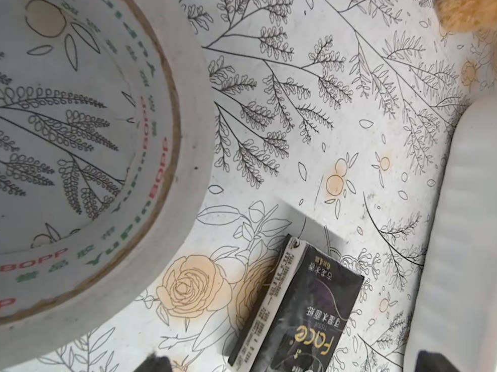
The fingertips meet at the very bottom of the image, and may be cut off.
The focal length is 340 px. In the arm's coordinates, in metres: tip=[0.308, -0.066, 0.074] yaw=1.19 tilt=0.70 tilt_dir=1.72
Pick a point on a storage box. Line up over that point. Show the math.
Storage box: at (477, 239)
Spot straight below the gripper: (197, 283)
Error right in the image ~ 0.165 m
Error up in the image ~ -0.002 m
Image right, in the arm's axes = (cos(yaw), sin(yaw)) = (cos(1.19), sin(1.19)) = (0.372, 0.928)
Image up, in the arm's axes = (-sin(yaw), cos(yaw)) = (-0.928, 0.372)
Move = error right * image right + error up * image up = 0.165 * (0.372, 0.928) + (-0.002) * (-0.928, 0.372) = (0.063, 0.152) m
Goal = tip + move = (0.308, -0.066) + (0.063, 0.152) = (0.371, 0.086) m
Distance to move = sqrt(0.063**2 + 0.152**2) = 0.165 m
Lined up before moving (within 0.02 m)? 0.165 >= 0.02, so no
